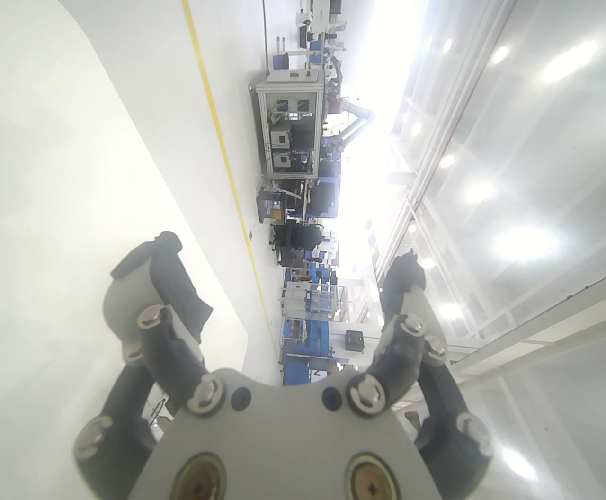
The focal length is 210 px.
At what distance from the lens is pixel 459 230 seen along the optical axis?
4.67 metres

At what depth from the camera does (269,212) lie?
348.4cm

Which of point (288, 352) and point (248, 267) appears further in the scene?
point (288, 352)

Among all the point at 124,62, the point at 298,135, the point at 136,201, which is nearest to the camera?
the point at 136,201

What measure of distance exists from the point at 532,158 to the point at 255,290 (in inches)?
183.02

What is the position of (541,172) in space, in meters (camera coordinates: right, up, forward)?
(3.561, 1.085, 3.004)

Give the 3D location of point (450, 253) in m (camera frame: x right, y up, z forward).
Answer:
(3.660, -0.108, 4.880)

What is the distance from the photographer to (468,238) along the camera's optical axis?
4428 mm

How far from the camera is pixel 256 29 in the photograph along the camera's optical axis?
259.0 centimetres

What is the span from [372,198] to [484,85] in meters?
3.09

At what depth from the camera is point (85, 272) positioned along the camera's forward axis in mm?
275

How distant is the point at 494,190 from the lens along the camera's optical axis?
3.81m

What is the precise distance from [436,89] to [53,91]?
735.0cm

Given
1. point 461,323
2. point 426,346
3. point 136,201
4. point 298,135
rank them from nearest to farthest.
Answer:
point 426,346, point 136,201, point 298,135, point 461,323

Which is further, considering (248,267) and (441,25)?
(441,25)

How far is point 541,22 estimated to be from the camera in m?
3.31

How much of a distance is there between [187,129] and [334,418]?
1783 mm

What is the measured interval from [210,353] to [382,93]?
24.890 ft

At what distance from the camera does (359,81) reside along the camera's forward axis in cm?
575.9

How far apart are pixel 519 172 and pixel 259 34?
4.40 meters

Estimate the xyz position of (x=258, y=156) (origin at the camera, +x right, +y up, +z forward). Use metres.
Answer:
(-0.482, 1.354, 3.110)

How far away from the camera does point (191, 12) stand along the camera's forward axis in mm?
1396

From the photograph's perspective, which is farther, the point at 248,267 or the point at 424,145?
the point at 424,145
